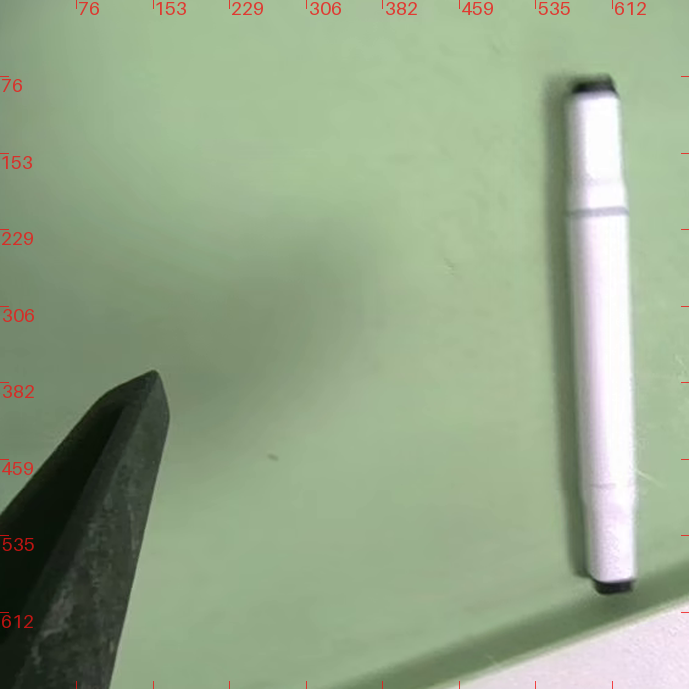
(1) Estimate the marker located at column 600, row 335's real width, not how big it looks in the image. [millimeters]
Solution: 17
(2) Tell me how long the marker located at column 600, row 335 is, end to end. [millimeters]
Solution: 150
